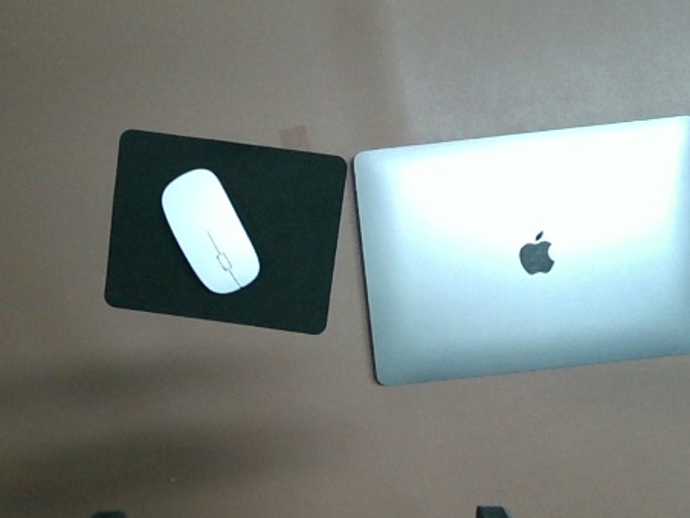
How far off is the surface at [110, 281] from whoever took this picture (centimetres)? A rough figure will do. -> About 54 cm
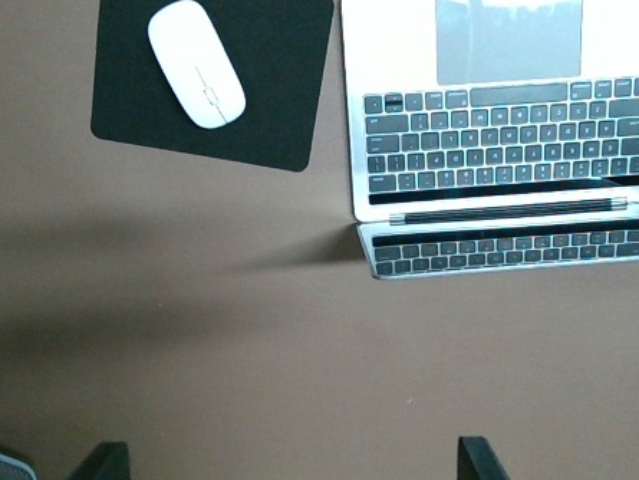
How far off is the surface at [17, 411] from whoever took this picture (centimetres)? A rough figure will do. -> About 59 cm
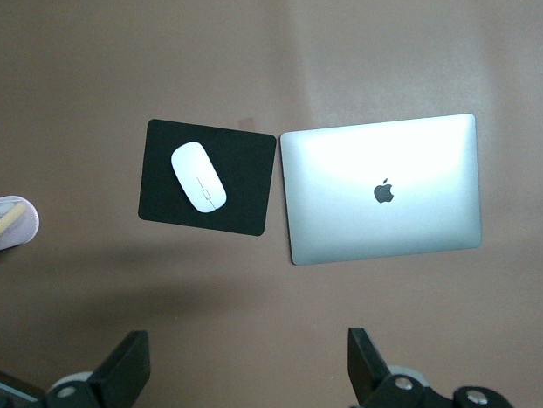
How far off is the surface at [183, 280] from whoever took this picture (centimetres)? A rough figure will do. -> About 55 cm
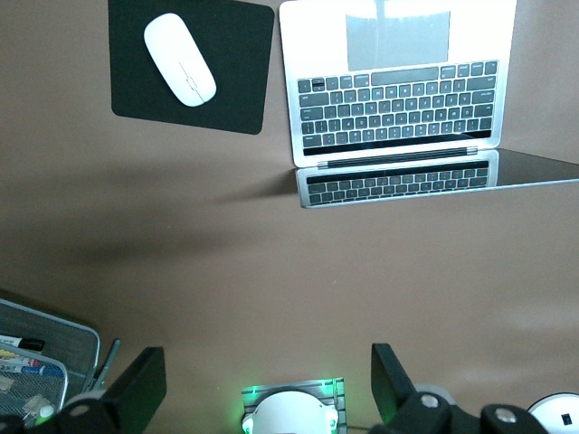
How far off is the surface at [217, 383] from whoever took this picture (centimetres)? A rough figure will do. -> About 65 cm
